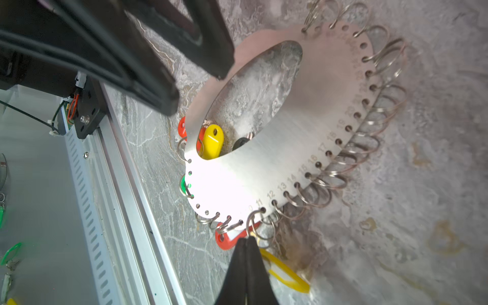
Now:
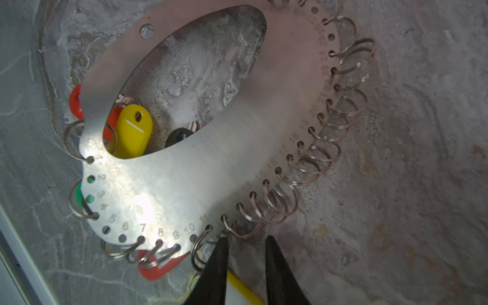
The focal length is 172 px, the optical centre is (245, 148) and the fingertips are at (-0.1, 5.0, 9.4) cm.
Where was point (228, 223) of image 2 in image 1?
[278, 207]
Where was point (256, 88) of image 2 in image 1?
[296, 101]
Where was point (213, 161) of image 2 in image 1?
[265, 159]
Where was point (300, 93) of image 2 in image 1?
[335, 98]
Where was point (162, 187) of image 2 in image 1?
[230, 178]
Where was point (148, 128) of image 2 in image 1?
[221, 139]
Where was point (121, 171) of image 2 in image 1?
[206, 167]
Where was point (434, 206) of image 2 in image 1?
out of view
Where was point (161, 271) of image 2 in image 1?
[230, 243]
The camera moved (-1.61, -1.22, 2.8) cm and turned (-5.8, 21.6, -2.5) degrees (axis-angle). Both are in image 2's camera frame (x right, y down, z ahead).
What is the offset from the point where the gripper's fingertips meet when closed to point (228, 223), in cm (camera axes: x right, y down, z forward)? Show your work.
In image 1: (278, 207)
Lens distortion: small
With the camera's turn undone = (278, 207) rotated by (5.8, -21.6, 2.5) degrees = (210, 188)
Shift in y = 188 - 223 = -35 px
Pixels from centre = 188 - 148 = 40 px
Depth = (focal length · move down - pixels from centre · move ahead) / shift = (172 · (-1.22) - 40 · 2.8) / (-35) = (-209.84 - 112) / (-35) = -321.84 / (-35) = 9.2 cm
Right of the camera ≈ -0.9 cm
Down from the camera ≈ 3.8 cm
Offset = (right, down, depth) - fingertips = (-0.9, 3.8, 9.2) - (-0.1, 5.0, 9.4) = (-0.8, -1.2, -0.2) cm
Would the fingertips close on that exact spot? maybe
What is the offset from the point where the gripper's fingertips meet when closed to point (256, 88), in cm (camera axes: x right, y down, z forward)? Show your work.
In image 1: (296, 101)
Lens distortion: small
With the camera's turn undone = (296, 101) rotated by (5.8, -21.6, 2.5) degrees = (233, 85)
Shift in x = 233 - 256 = -23 px
Pixels from centre = 233 - 245 = -12 px
Depth = (focal length · move right - pixels from centre · move ahead) / shift = (172 · (-1.61) - (-12) · 2.8) / (-23) = (-276.92 - (-33.6)) / (-23) = -243.32 / (-23) = 10.6 cm
Right of the camera ≈ 0.7 cm
Down from the camera ≈ -3.4 cm
Offset = (right, down, depth) - fingertips = (0.7, -3.4, 10.6) - (-0.1, 5.0, 9.4) = (0.8, -8.4, 1.2) cm
Would the fingertips close on that exact spot? no
